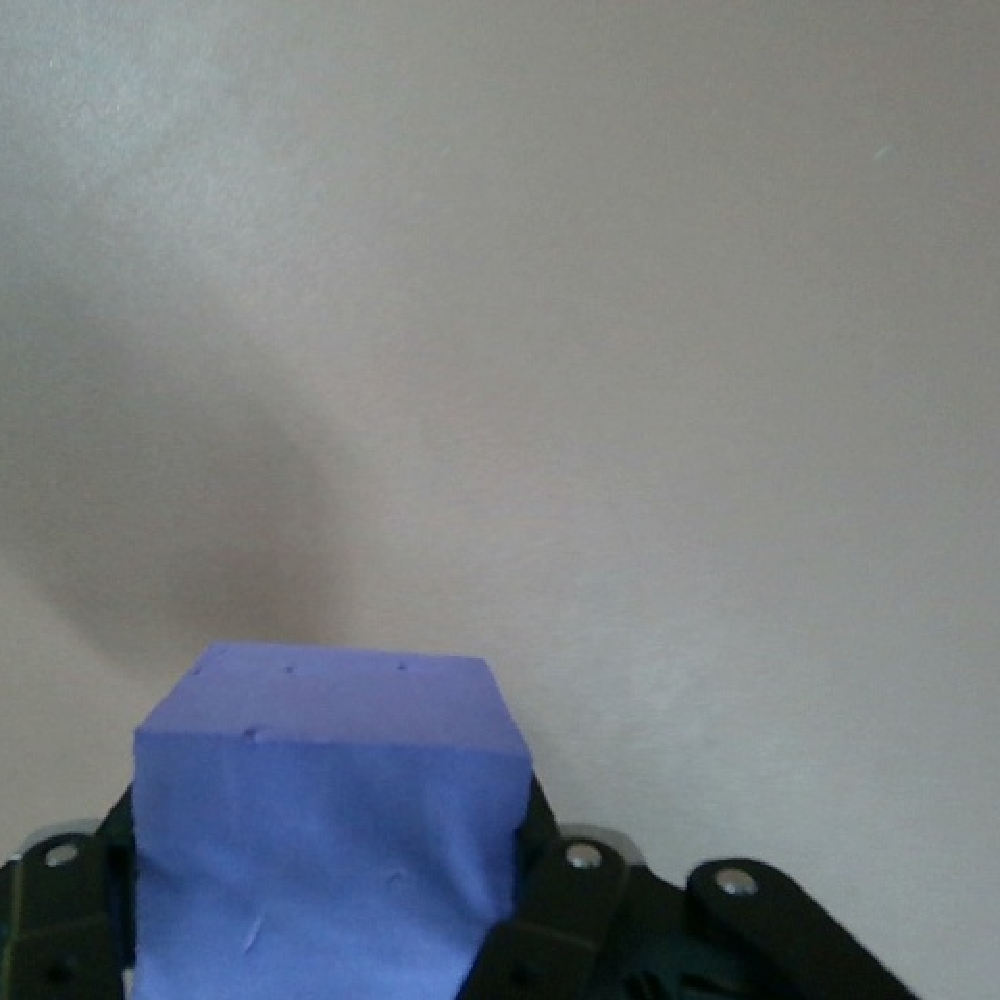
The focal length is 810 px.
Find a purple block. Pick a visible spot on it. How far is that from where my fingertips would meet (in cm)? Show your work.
Where the fingertips would meet: pixel (341, 814), depth ≈ 16.4 cm
Purple block: pixel (332, 796), depth ≈ 12.0 cm
Ahead = object depth − fingertip depth = 12.0 − 16.4 = -4.4 cm
Right of the fingertips ≈ 0.1 cm
Down from the fingertips ≈ -1.9 cm
Total distance = √(ahead² + right² + down²) = √((-4.4)² + 0.1² + (-1.9)²) = 4.8 cm
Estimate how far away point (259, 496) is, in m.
0.244
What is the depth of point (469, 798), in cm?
12.2
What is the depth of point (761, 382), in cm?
24.9
